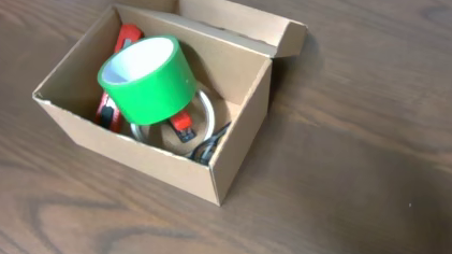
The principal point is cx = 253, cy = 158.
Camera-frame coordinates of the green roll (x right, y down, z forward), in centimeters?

[-10.0, -7.4, 32.1]

